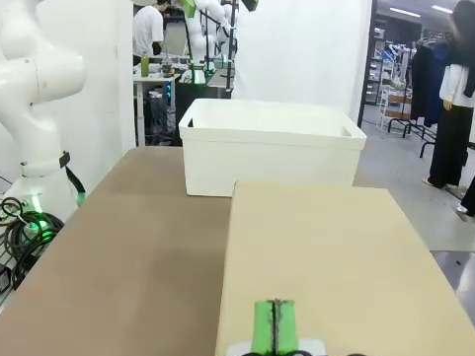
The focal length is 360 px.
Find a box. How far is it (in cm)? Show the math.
Pixel: (235, 140)
Endpoints: (184, 147), (363, 147)
Span in the image = 363 - 184 = 179 px
True span ≈ 33.3 cm
Depth = focal length * true span / span in the image = 360 * 33.3 / 179 = 67.0 cm
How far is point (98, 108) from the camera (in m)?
1.743
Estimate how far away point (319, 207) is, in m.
0.426
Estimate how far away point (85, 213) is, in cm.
61.5
